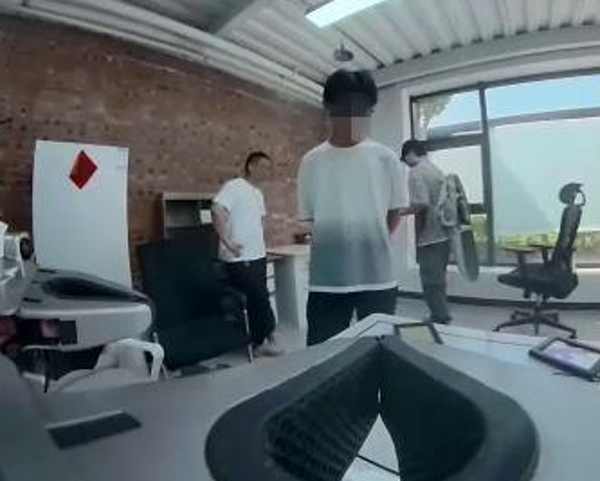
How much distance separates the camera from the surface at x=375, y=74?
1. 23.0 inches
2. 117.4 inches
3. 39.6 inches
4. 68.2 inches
2. 117.4 inches
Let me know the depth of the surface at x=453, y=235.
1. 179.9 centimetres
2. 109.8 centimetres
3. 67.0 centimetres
1. 179.9 centimetres
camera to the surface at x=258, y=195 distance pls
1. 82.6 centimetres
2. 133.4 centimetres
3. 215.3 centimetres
3. 215.3 centimetres
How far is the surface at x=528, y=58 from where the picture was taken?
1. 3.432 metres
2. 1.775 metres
2. 1.775 metres
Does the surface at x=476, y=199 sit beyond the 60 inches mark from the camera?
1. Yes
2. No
1. Yes
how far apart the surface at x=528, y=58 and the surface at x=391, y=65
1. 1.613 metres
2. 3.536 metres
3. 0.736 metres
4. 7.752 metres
1. 1.613 metres
